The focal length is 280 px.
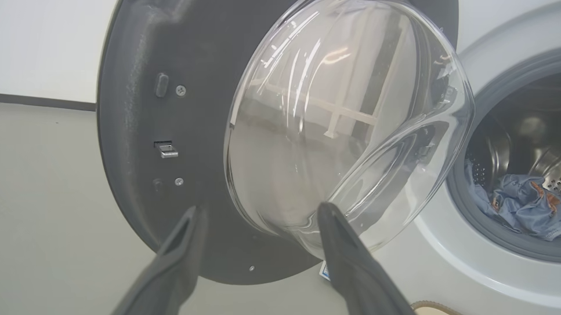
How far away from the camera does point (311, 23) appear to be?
24.3 cm

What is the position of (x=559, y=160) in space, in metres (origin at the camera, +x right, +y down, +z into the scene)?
(0.699, 0.005, 0.698)

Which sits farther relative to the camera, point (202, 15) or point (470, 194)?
point (470, 194)

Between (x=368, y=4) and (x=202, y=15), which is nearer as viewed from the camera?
(x=202, y=15)

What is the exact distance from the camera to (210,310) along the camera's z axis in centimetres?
58.4

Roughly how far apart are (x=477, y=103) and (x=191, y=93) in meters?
0.474

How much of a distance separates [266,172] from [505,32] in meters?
0.442

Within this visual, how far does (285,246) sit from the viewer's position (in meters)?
0.375

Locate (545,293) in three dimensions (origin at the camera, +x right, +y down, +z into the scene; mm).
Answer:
(474, 243, 476)

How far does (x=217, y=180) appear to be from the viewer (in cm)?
26.1

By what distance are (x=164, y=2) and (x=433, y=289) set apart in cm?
66.6

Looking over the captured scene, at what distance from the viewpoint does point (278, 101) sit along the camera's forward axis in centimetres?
24.7

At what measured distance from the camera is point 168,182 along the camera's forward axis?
9.11 inches

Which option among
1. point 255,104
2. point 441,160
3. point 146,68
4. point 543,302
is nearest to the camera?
point 146,68

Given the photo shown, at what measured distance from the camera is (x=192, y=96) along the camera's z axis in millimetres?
215

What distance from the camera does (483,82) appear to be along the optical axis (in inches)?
18.45

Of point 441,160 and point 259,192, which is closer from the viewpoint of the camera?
point 259,192

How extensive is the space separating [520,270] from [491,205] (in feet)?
0.418

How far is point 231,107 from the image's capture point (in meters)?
0.238

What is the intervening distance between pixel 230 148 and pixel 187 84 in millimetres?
68

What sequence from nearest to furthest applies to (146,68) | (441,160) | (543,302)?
1. (146,68)
2. (441,160)
3. (543,302)

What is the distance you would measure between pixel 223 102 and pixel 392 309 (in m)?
0.202

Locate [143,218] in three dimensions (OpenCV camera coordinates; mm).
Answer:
(-116, 52, 231)
